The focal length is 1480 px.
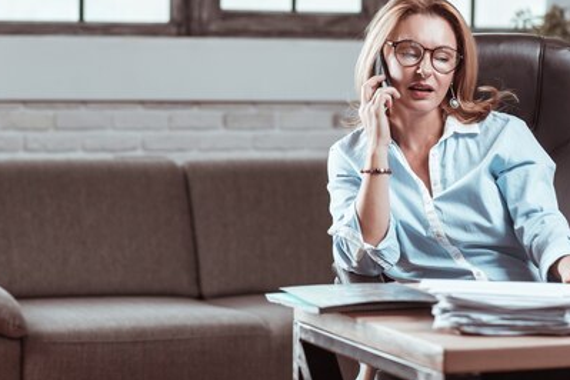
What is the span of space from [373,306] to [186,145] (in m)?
2.85

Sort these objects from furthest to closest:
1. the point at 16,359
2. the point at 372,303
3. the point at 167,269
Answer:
the point at 167,269 > the point at 16,359 > the point at 372,303

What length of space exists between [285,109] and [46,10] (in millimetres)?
852

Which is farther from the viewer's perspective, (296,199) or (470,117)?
(296,199)

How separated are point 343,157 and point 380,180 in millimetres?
155

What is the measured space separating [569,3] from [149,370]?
7.17 ft

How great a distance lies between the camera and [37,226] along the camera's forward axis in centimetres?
431

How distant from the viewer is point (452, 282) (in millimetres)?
2027

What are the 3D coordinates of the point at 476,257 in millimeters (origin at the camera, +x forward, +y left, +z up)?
(2694, -347, -123)

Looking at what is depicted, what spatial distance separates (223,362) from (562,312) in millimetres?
2068

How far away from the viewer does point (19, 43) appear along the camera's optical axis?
184 inches

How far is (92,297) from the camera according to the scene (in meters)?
4.30

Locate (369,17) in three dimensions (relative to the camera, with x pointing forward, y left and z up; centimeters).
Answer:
(510, -29, 59)

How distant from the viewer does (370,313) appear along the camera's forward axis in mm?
2080

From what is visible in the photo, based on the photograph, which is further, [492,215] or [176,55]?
[176,55]

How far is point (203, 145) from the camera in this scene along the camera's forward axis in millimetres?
4890

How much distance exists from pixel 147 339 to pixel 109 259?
59cm

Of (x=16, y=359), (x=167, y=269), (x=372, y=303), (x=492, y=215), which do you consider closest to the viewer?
(x=372, y=303)

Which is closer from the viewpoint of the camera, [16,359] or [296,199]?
[16,359]

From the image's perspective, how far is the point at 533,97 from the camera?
2.99 metres

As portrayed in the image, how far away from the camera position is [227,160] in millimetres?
4556

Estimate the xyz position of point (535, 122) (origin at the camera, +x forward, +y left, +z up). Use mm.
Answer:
(2991, -504, 137)

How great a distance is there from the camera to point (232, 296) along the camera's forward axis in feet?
14.5
